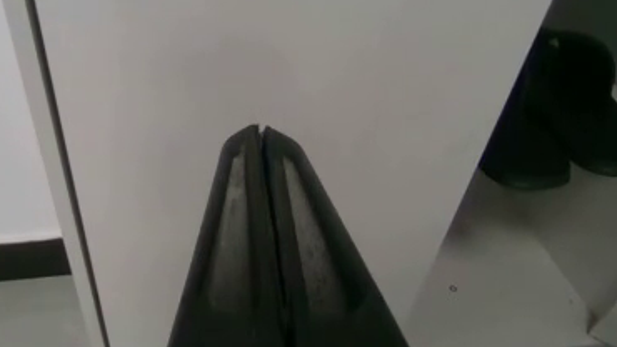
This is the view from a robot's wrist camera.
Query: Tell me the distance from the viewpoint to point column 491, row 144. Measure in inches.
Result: Estimated at 18.6 inches.
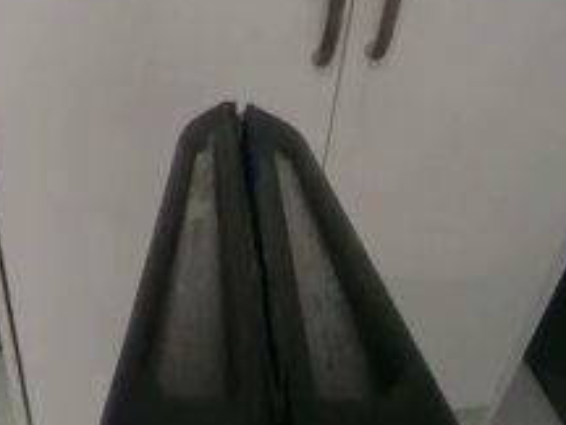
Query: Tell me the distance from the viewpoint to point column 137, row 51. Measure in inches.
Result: Estimated at 21.6 inches.
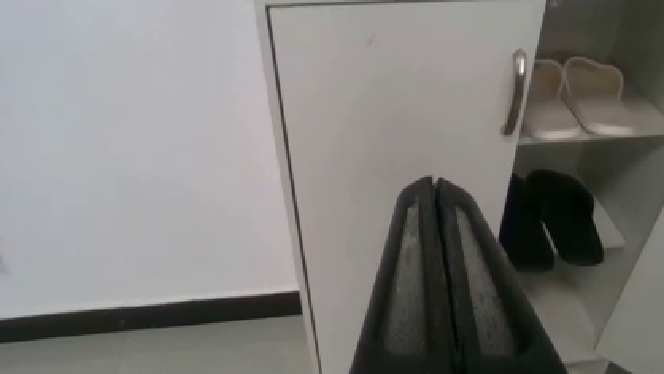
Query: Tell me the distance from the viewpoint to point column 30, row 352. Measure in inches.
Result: Estimated at 43.0 inches.
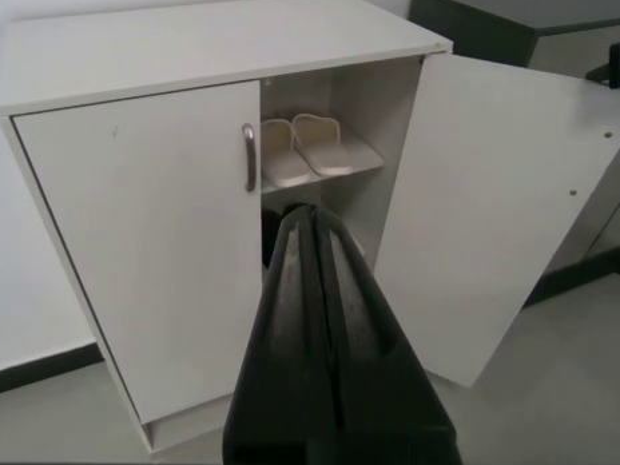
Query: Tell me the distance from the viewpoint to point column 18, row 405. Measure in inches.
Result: Estimated at 36.1 inches.
